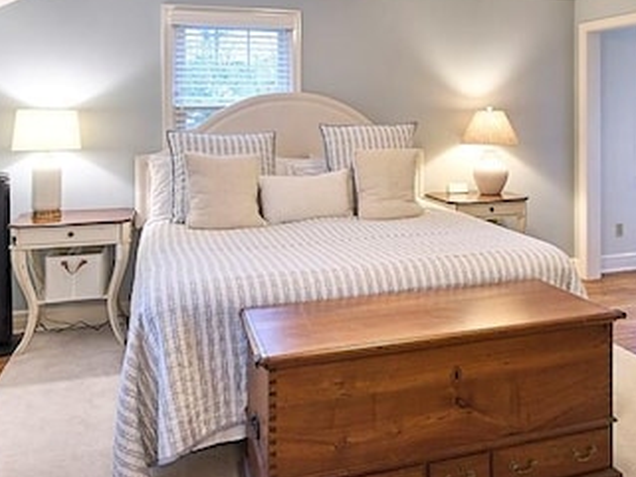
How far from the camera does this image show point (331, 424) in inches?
82.0

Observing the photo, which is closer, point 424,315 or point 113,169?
point 424,315

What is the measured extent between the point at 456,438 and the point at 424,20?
367 centimetres

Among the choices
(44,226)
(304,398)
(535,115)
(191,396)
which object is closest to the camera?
(304,398)

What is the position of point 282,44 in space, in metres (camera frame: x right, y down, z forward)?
(-0.24, -1.36, 4.86)

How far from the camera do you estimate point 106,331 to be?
4.63m

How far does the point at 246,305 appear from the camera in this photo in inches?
101

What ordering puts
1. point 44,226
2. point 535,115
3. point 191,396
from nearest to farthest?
point 191,396, point 44,226, point 535,115

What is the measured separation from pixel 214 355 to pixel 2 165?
2719mm

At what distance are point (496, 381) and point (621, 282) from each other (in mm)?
3868

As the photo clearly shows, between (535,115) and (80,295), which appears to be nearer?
(80,295)

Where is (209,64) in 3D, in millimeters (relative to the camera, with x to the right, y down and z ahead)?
(-723, -1183, 4768)

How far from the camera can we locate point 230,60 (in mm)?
4797

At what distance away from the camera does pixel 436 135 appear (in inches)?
205

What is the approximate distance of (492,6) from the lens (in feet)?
16.9

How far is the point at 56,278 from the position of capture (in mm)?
4306

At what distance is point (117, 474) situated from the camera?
2.51 meters

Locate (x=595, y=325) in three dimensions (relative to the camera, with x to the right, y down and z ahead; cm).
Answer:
(93, 29, 225)

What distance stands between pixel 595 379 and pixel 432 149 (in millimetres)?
3153

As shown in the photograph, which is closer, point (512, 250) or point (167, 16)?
point (512, 250)

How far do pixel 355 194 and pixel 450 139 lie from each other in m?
1.47

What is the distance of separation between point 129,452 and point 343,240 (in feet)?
4.30

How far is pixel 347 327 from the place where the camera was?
2231mm
